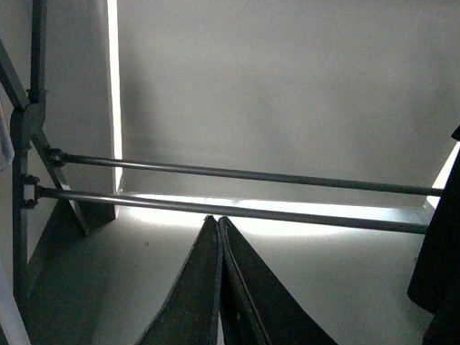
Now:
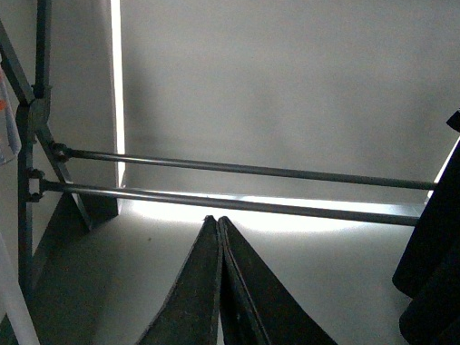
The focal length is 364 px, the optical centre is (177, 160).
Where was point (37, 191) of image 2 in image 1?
[32, 197]
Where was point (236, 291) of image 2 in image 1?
on the gripper
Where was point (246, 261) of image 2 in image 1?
on the gripper
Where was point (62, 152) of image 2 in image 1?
[58, 158]
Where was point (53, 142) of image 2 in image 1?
[49, 148]
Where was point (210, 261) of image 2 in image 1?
on the gripper
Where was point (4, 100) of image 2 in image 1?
out of view
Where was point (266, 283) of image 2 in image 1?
on the gripper
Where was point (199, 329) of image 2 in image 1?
on the gripper
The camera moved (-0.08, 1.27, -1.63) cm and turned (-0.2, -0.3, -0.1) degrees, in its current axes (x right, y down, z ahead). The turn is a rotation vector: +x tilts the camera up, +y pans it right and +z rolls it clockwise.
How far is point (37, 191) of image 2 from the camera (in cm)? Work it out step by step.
Same point in image 1: (32, 197)
Lens distortion: small
With the camera's turn undone = (32, 197) rotated by (0.2, 0.3, 0.1) degrees = (34, 195)
Parallax in y = 195 - 191 = 4 px, too small to triangulate
Depth ≈ 102.0 cm
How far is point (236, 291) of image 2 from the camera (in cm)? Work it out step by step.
Same point in image 1: it moves with the camera, so can't triangulate
Depth ≈ 7.4 cm
